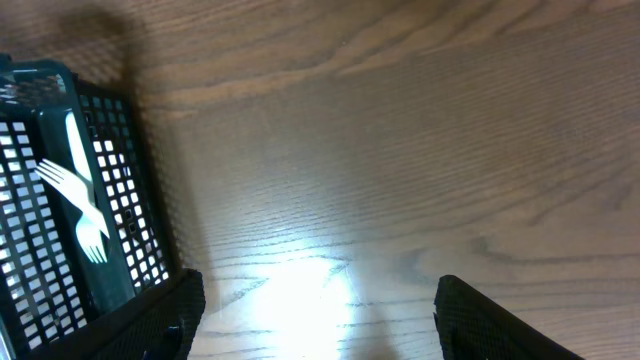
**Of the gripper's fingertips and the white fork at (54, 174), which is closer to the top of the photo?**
the white fork at (54, 174)

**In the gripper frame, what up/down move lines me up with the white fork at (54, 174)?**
down: 0.057 m

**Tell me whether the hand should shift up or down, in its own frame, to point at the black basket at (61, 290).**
down

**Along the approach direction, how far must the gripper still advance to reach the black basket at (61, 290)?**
0.172 m

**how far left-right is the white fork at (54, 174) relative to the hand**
left: 0.261 m

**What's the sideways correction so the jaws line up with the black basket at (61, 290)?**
left: 0.257 m

